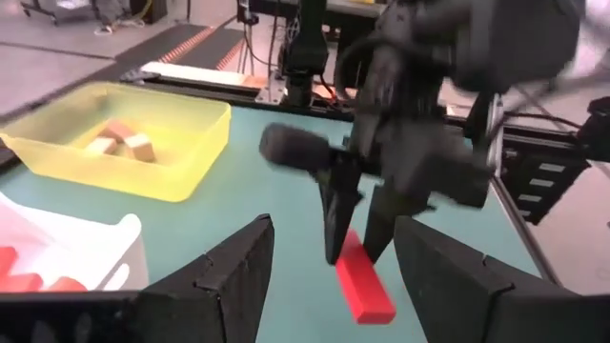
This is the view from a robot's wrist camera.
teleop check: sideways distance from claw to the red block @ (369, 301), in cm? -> Right 3.5 cm.
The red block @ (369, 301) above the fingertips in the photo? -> No.
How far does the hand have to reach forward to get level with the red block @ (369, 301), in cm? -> 8.4 cm.
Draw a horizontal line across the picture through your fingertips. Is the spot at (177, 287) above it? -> No.
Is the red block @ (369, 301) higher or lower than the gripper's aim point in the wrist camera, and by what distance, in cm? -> Down 11.0 cm.
